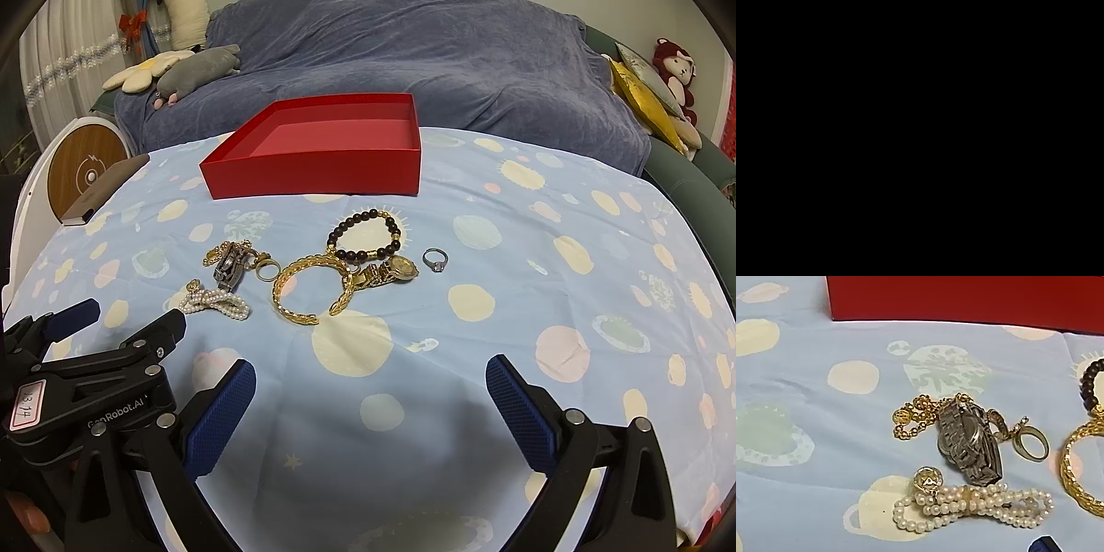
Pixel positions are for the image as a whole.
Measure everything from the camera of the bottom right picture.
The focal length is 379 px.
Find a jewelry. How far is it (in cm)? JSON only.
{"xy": [973, 453], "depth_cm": 17.0}
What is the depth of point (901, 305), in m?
0.246
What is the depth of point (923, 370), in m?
0.218
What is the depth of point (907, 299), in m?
0.242
